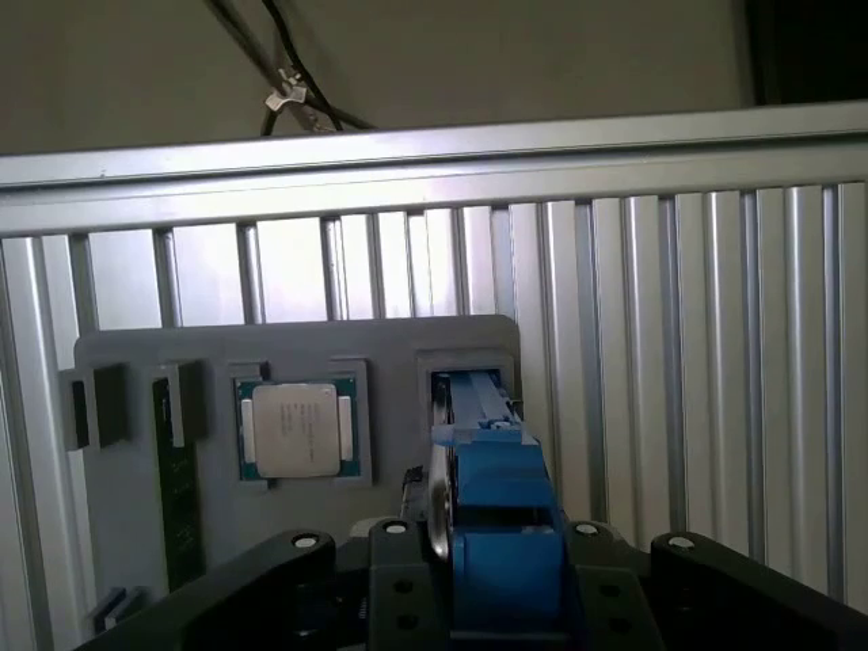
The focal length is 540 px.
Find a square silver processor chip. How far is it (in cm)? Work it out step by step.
Location: (296, 430)
Opposite edges: (294, 385), (298, 477)
Apparent span = √((298 - 294)² + (477 - 385)²) = 92 px
Actual span ≈ 4.2 cm
Depth = focal length · actual span / apparent span = 540 · 4.2 / 92 = 24.7 cm
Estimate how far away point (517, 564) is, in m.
0.103
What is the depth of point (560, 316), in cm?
26.0
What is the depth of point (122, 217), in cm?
25.2
